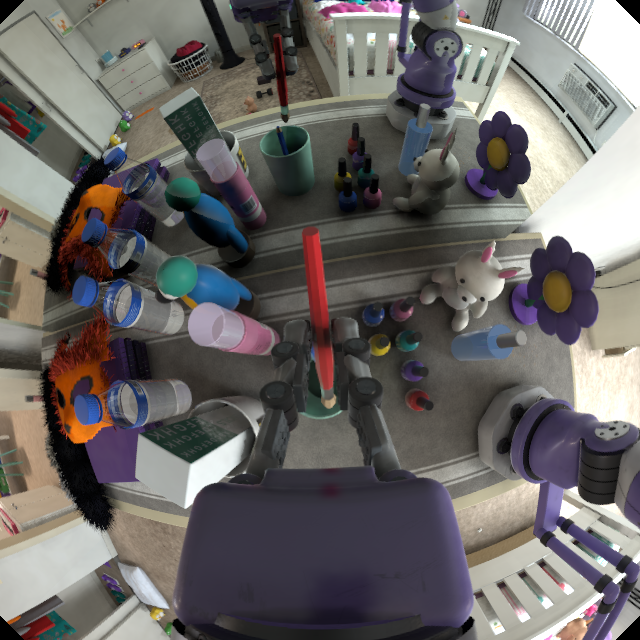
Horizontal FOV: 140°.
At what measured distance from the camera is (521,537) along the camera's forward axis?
0.806 metres

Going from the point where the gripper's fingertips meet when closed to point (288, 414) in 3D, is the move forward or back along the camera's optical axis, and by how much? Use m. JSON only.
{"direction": "back", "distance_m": 0.037}

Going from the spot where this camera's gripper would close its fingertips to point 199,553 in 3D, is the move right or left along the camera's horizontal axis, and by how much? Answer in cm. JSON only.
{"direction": "left", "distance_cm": 2.6}

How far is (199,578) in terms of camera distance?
0.097 feet

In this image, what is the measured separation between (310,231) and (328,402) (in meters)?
0.164

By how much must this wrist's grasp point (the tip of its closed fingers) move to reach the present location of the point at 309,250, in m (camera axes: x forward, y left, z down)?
(-0.039, 0.005, -0.038)

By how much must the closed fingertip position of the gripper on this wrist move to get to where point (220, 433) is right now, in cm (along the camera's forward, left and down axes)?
(12.0, 10.7, 10.8)

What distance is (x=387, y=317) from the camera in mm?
373

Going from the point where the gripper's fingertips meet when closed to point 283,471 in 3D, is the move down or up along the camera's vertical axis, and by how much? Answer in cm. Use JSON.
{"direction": "down", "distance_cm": 2.4}

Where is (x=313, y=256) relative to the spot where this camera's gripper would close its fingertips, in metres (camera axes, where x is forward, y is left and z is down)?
(-0.037, 0.003, -0.037)

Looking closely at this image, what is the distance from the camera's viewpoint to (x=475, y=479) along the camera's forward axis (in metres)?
0.316

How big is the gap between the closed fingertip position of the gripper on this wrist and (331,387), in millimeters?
74

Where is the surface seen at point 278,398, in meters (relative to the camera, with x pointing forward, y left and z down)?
(0.090, 0.015, 0.028)

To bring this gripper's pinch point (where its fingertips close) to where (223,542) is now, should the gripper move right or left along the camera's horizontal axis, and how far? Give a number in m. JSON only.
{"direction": "left", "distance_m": 0.021}

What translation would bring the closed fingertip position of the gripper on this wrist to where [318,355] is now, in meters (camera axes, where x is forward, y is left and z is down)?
(0.019, 0.002, 0.006)

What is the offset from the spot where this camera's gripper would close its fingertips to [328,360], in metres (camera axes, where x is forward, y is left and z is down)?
(0.025, -0.004, 0.010)

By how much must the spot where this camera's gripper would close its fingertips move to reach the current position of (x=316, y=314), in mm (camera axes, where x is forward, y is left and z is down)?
(-10, 2, -16)

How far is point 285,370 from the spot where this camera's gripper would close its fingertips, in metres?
0.030
